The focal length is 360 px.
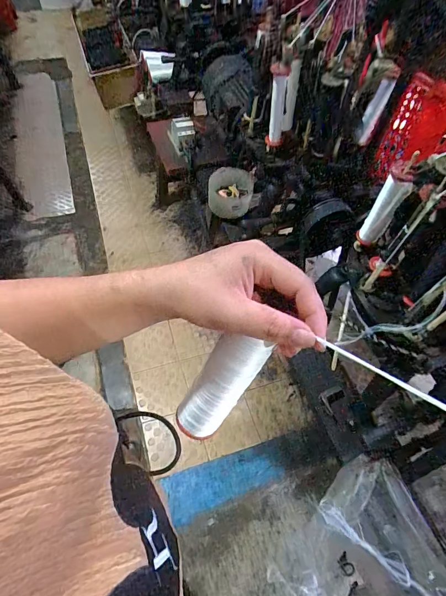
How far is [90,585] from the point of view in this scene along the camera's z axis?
0.195 m

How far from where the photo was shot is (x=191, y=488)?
1222 mm

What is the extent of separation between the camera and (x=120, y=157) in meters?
2.000

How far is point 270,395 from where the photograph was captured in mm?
1411

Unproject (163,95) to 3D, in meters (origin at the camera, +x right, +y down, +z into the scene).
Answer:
(-0.239, -0.804, 1.443)

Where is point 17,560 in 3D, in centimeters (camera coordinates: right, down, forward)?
(-9.8, 12.5, 17.2)

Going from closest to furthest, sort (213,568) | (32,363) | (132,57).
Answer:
(32,363) → (213,568) → (132,57)

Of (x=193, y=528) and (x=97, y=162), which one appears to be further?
(x=97, y=162)

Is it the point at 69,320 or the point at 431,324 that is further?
the point at 431,324

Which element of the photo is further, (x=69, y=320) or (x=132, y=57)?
(x=132, y=57)

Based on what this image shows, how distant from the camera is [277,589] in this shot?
1.076 metres

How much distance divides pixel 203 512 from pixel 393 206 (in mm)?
1089

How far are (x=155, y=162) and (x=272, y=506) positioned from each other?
1.683m

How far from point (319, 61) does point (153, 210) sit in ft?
4.729

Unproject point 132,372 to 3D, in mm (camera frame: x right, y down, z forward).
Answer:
(-354, 292, 1411)

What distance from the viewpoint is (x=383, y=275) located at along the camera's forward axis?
605mm

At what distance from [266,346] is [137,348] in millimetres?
1296

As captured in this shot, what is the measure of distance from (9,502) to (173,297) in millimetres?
148

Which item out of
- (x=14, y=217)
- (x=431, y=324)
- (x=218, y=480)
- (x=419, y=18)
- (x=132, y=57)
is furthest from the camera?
(x=14, y=217)

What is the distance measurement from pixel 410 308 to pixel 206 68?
1.113 meters

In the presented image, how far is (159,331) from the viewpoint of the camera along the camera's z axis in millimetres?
1547

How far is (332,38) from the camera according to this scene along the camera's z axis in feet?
2.247

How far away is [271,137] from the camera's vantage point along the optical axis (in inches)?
31.10
